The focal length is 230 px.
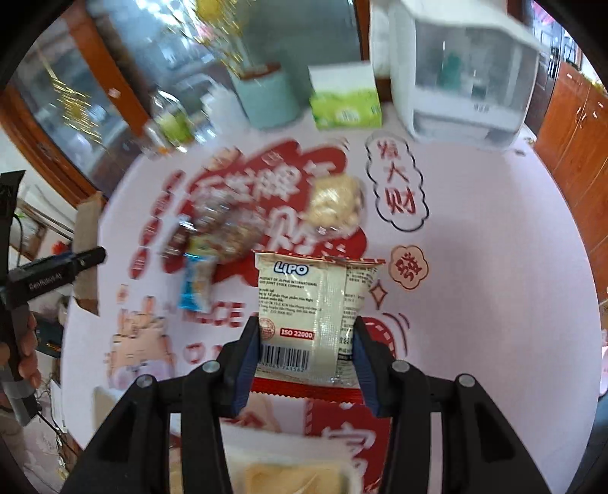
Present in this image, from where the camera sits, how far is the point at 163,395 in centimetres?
6.2

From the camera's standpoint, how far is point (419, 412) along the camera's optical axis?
51mm

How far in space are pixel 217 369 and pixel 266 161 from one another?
0.383m

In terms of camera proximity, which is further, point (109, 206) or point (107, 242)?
point (109, 206)

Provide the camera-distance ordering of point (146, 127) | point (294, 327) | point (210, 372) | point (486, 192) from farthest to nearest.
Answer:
1. point (146, 127)
2. point (486, 192)
3. point (294, 327)
4. point (210, 372)

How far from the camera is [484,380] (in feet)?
0.570

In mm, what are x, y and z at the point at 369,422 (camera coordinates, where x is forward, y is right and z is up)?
(188, 65, -163)

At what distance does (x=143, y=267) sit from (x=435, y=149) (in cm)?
55.6

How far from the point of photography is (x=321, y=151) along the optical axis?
37.0 centimetres

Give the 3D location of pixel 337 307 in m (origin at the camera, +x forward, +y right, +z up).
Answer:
(0.107, 0.015, -0.022)

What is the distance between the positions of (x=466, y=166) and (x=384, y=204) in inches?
7.28

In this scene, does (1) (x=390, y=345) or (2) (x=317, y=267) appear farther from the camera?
(1) (x=390, y=345)

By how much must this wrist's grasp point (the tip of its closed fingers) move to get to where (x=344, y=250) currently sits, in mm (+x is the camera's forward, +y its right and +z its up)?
(149, 47, 49)

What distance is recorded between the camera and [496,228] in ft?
0.802

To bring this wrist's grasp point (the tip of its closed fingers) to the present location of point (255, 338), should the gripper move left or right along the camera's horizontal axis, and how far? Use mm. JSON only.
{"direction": "left", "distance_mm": 24}

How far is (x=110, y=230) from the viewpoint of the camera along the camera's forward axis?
1.403 feet

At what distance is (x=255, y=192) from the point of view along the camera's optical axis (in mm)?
354

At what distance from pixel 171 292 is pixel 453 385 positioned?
0.350 m

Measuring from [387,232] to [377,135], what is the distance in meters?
0.214

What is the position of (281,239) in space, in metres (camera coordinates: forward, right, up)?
(0.304, -0.032, 0.029)

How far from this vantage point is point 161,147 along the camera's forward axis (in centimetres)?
48.3

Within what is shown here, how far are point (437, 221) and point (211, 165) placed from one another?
0.427m

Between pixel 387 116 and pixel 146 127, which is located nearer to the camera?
pixel 387 116

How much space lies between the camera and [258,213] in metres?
0.332

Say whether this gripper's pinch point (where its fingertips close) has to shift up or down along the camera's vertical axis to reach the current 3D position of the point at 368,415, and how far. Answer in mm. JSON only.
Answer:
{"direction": "down", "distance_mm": 120}

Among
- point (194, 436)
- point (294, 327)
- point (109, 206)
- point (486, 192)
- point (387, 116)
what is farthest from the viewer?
point (109, 206)

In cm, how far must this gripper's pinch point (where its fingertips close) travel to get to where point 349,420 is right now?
14.7
